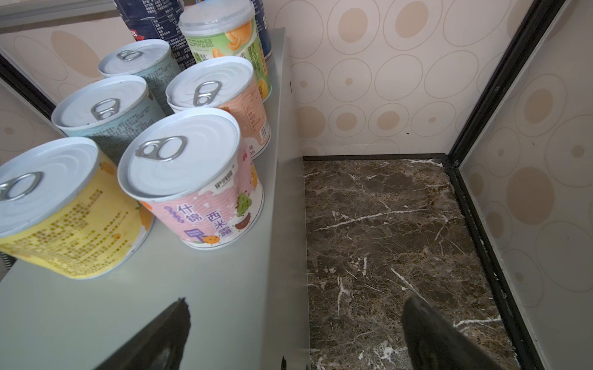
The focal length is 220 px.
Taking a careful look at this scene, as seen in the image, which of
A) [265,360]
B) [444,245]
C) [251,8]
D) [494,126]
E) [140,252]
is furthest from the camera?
[494,126]

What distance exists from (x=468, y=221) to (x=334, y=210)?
32.0 centimetres

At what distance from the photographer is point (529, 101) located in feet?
1.407

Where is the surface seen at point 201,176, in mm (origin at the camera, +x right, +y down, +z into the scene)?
(-52, -5, 122)

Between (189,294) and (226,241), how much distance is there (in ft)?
0.125

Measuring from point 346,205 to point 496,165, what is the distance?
356 millimetres

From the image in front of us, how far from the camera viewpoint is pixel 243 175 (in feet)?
0.475

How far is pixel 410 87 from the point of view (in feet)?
1.728

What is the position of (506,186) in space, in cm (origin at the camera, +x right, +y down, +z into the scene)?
(46.5, 0.3, 48.3)

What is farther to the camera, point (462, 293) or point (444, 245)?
point (444, 245)

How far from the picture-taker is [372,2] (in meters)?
0.415

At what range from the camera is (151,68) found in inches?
8.77

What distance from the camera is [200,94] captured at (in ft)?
0.571

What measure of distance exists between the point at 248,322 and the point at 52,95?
926mm

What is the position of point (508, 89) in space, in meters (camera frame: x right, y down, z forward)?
(0.457, -0.194, 0.472)

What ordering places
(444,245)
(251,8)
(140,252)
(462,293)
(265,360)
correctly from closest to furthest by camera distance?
(265,360) → (140,252) → (251,8) → (462,293) → (444,245)

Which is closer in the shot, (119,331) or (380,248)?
(119,331)

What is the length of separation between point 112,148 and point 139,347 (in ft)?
0.570

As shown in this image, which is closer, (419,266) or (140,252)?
(140,252)

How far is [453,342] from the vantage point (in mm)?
66

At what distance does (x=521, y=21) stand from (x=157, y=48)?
61.4cm

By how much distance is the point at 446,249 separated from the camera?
0.476 m

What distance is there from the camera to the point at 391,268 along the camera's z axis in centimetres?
46.7
